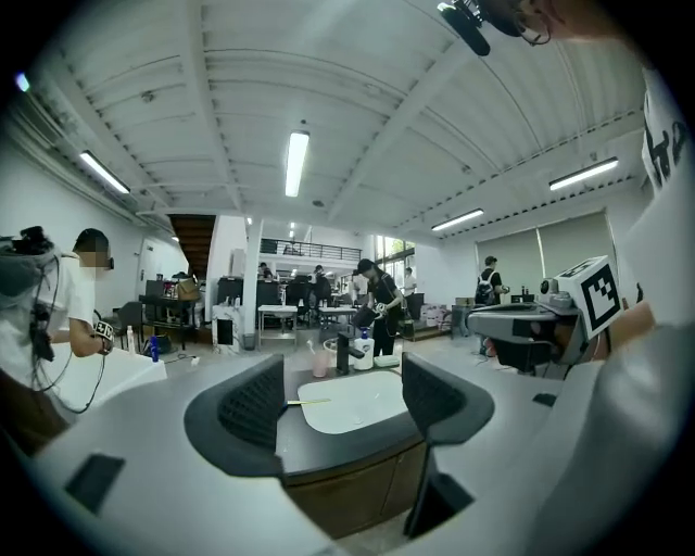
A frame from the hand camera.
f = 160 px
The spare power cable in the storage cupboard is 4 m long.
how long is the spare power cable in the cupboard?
The spare power cable is 4 m long.
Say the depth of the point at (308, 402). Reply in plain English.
That's 0.48 meters.
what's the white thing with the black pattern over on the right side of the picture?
It's a cube with a black-and-white square fiducial marker on it.
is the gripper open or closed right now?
open
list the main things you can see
gripper jaws, white basin, bottles, people, ceiling lights, marker cube
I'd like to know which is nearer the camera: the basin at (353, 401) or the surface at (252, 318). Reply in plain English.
Going with the basin at (353, 401).
